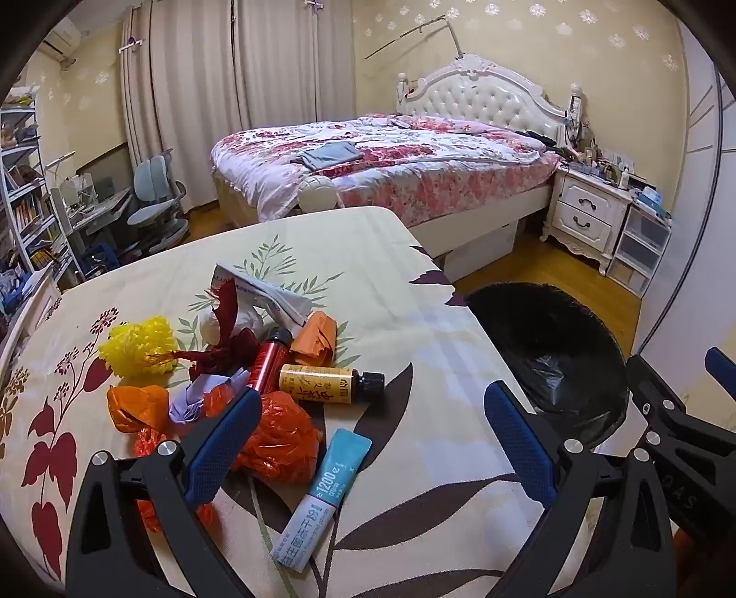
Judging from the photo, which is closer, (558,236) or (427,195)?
(427,195)

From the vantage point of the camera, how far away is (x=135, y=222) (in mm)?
1551

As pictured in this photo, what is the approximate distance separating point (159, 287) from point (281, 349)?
0.252m

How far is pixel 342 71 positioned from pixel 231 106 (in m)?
1.325

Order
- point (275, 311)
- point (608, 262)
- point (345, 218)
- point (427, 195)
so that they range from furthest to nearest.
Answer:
1. point (608, 262)
2. point (427, 195)
3. point (345, 218)
4. point (275, 311)

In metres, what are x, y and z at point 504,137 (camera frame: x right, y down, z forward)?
(0.808, -1.029, 1.320)

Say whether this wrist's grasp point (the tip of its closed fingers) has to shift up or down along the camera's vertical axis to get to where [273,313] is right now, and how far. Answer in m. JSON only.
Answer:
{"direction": "up", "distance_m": 0.032}

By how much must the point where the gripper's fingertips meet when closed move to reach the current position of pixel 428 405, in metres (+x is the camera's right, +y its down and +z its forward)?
(0.041, 0.031, 0.053)

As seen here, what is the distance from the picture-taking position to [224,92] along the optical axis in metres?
1.809

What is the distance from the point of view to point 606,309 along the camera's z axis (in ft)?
3.695

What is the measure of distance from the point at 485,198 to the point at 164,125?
2703 millimetres

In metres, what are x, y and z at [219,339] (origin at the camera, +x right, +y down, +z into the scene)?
(-0.118, 0.024, 0.200)

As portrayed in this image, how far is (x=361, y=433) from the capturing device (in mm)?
169

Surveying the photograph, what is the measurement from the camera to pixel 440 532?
11.8cm

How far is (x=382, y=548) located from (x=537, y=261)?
5.646 ft

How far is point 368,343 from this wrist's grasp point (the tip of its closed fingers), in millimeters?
96

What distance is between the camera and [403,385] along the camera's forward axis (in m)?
0.196

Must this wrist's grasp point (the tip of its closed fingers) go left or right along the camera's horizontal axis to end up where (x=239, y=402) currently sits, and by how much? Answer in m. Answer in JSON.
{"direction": "left", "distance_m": 0.049}

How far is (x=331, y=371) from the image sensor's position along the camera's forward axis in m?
0.178

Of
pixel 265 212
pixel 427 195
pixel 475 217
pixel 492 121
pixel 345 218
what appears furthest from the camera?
pixel 492 121

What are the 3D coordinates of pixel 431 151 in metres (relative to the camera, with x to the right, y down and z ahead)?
(0.220, -0.565, 0.881)

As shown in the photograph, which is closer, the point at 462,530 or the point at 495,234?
the point at 462,530

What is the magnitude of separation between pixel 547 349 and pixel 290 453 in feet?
1.429

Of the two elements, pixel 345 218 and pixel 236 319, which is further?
pixel 345 218

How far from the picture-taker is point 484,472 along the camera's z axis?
14.5 cm

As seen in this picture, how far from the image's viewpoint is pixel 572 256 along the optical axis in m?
1.505

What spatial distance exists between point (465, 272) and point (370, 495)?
131.7 cm
